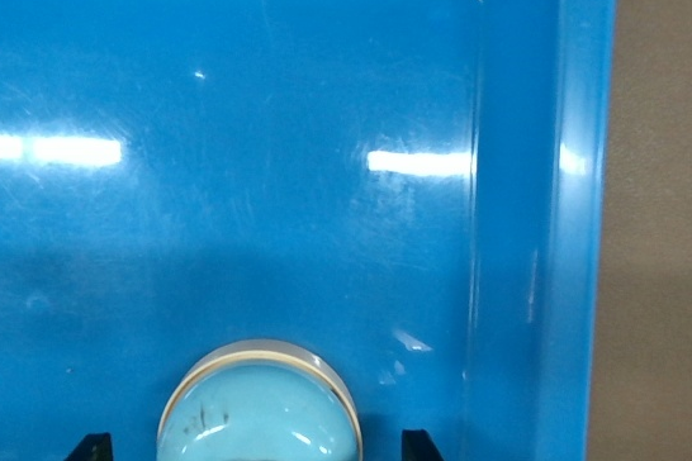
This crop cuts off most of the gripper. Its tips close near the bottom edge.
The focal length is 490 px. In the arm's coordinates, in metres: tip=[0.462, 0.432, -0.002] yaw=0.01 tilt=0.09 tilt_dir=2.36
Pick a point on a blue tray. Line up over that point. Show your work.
Blue tray: pixel (152, 164)
Going straight down, the gripper lands at: (257, 440)
Offset right in the image: about -0.031 m
Offset up in the image: about 0.091 m
Image right, in the arm's axes = (cos(yaw), sin(yaw)) = (cos(0.01), sin(0.01)) = (1.000, 0.010)
Image up, in the arm's axes = (-sin(yaw), cos(yaw)) = (-0.010, 1.000)
Move = offset right * image right + offset up * image up = -0.031 * (1.000, 0.010) + 0.091 * (-0.010, 1.000) = (-0.032, 0.091) m
Target = tip + move = (0.462, 0.432) + (-0.032, 0.091) = (0.430, 0.523) m
Distance to move = sqrt((-0.032)^2 + 0.091^2) = 0.096 m
Lined up to begin with (within 0.02 m)? 0.096 >= 0.02, so no
